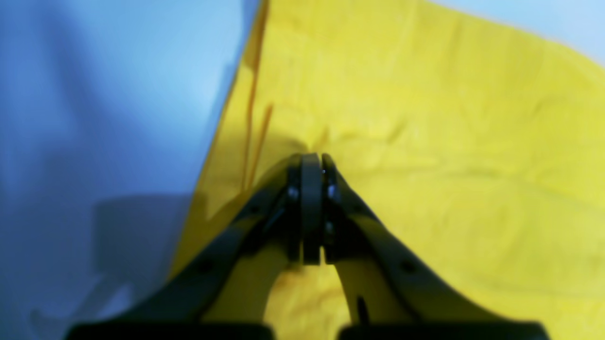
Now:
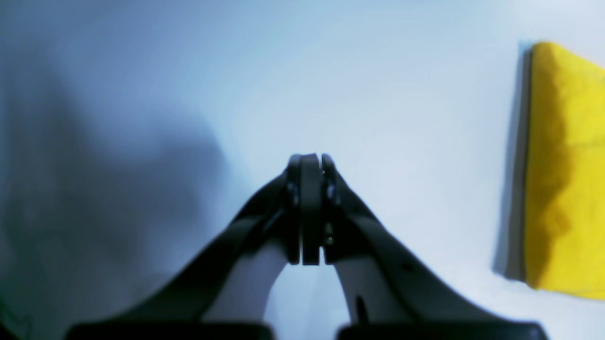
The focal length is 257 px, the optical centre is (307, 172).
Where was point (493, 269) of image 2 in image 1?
out of view
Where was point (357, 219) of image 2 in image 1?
on the gripper
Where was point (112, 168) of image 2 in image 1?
out of view
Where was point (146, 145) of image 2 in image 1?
out of view
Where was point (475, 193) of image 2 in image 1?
hidden
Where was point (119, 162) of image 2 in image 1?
out of view
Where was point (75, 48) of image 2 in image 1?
out of view
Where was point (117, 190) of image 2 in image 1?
out of view
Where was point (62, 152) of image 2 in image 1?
out of view
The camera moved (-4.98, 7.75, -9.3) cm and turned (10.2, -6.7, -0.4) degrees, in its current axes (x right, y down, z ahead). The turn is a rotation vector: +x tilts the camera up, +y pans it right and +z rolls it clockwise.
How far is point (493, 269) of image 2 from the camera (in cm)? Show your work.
Match in image 1: out of view, so can't triangulate
Depth by eye ≈ 17.5 cm
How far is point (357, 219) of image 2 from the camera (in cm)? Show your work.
Match in image 1: it moves with the camera, so can't triangulate
Depth by eye ≈ 7.8 cm
